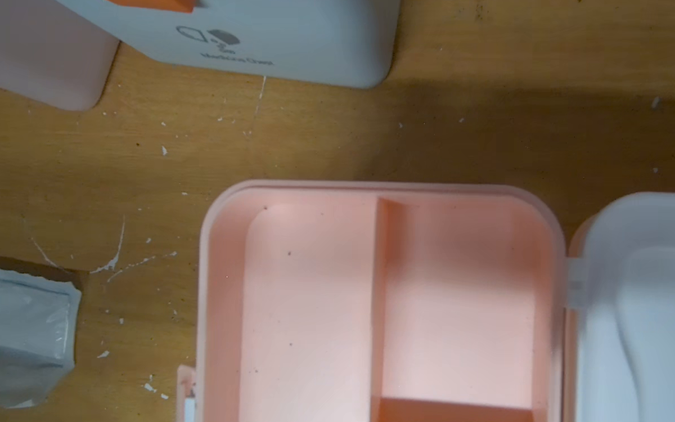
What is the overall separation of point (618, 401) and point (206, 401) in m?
0.18

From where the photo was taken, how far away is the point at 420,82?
29.5cm

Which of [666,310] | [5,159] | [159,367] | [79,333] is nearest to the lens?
[666,310]

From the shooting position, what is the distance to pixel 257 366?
0.652ft

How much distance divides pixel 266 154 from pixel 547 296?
24.4 cm

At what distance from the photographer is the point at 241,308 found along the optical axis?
0.658 ft

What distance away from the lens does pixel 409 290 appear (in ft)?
0.58

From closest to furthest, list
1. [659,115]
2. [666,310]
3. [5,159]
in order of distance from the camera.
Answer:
[666,310] < [659,115] < [5,159]

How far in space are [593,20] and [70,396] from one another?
0.51 meters

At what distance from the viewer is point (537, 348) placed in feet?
0.50

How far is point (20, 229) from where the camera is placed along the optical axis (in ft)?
1.28

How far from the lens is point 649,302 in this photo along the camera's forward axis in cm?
14.6

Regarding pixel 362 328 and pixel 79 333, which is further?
pixel 79 333

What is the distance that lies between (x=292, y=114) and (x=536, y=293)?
23.4cm

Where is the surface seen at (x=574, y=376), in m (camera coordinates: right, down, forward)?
(0.098, 0.064, 0.135)

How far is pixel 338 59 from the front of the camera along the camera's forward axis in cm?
26.2

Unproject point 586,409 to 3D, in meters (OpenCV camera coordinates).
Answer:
(0.104, 0.078, 0.134)

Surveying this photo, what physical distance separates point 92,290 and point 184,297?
0.09 meters

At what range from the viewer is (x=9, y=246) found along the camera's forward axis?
393 millimetres

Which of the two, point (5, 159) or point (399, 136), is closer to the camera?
point (399, 136)

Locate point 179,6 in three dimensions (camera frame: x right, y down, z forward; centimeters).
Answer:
(-7.6, -9.4, 22.1)

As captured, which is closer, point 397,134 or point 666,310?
point 666,310

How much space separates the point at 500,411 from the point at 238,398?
0.423ft
